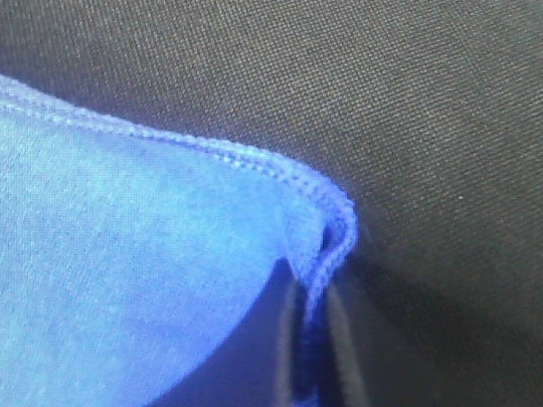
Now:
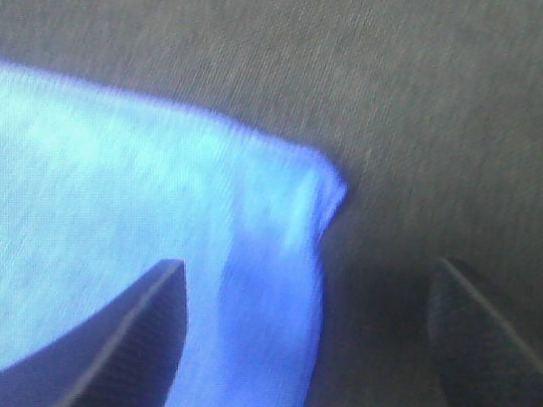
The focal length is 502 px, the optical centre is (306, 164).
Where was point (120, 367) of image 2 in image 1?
on the gripper
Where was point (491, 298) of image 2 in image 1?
on the gripper
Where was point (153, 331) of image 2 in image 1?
on the gripper
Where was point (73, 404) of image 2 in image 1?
on the gripper
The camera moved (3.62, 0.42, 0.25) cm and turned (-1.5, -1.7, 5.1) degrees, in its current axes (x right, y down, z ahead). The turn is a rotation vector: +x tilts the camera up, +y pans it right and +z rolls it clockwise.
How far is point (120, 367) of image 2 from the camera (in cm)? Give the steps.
Match in image 1: it moves with the camera, so can't triangulate
Estimated depth ≈ 8.1 cm
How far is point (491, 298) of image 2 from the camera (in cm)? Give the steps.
Match in image 1: it moves with the camera, so can't triangulate
Estimated depth ≈ 9.6 cm
